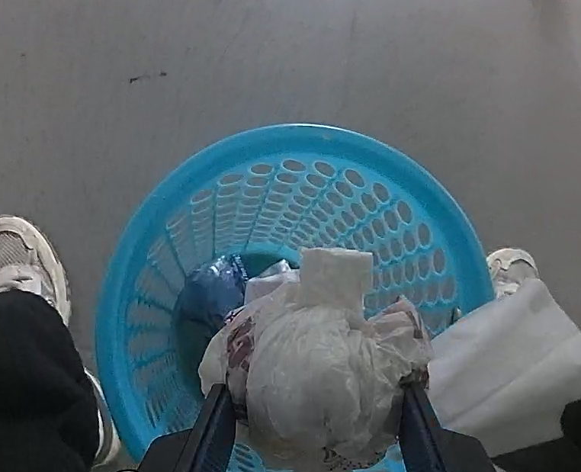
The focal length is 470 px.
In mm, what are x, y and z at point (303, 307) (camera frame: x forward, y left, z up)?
(121, -3, -19)

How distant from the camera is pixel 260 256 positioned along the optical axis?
0.533m

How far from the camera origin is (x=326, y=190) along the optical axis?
367mm

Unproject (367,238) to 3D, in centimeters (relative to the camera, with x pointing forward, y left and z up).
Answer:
(40.5, -6.7, -0.2)

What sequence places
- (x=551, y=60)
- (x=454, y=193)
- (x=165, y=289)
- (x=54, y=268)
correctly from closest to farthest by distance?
(x=165, y=289) < (x=54, y=268) < (x=454, y=193) < (x=551, y=60)

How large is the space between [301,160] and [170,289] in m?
0.171

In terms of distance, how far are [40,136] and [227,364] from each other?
19.83 inches

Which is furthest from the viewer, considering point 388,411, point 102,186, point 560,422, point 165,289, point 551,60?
point 551,60

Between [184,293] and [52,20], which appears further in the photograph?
[52,20]

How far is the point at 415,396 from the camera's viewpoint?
10.7 centimetres

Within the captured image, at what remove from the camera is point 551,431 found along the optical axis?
0.152m

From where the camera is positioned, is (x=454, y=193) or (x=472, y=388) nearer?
(x=472, y=388)

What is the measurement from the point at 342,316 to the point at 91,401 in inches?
12.84

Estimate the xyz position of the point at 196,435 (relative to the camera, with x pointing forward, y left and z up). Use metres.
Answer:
(0.092, 0.021, -0.042)

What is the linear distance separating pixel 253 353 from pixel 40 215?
46.8 cm

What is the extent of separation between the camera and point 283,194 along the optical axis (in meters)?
0.380

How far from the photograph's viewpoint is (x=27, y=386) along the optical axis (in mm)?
261

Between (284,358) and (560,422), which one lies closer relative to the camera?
(284,358)

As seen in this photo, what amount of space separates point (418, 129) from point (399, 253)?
0.302m

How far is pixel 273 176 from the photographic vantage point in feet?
1.129

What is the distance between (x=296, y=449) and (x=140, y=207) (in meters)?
0.200

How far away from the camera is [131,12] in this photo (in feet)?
1.831

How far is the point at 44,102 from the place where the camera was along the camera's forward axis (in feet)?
1.674
